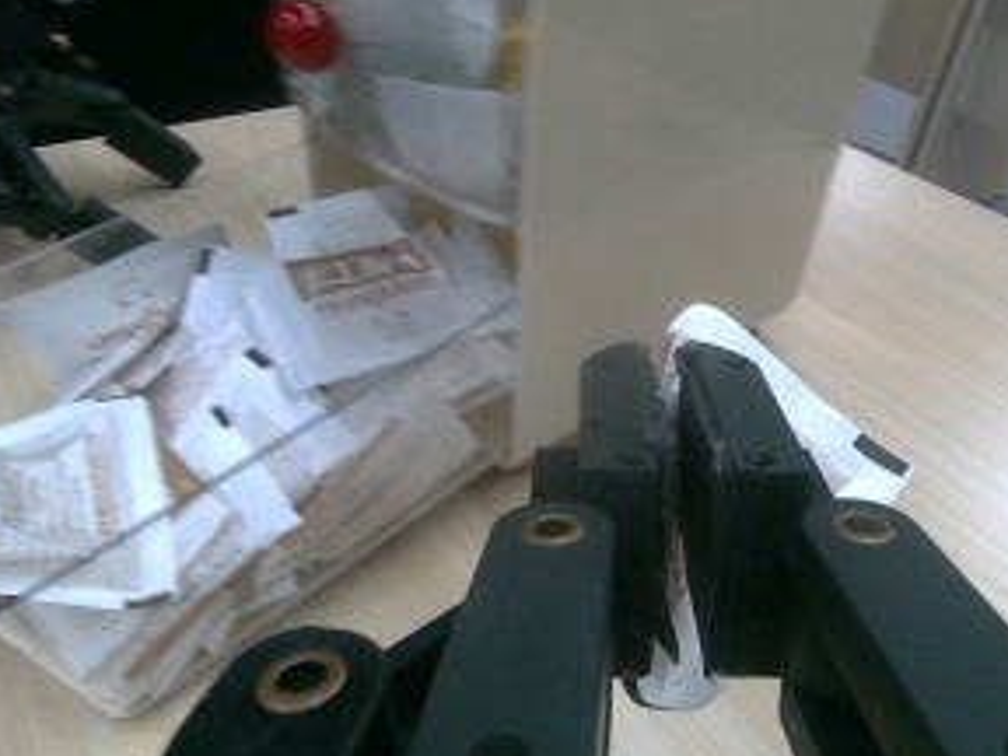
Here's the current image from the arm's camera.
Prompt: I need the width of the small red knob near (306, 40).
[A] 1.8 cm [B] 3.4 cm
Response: A

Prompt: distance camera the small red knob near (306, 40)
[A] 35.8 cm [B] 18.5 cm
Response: B

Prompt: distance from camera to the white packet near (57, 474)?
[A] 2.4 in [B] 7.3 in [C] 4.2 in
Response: B

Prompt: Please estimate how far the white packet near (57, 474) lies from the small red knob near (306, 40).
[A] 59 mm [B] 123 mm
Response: B

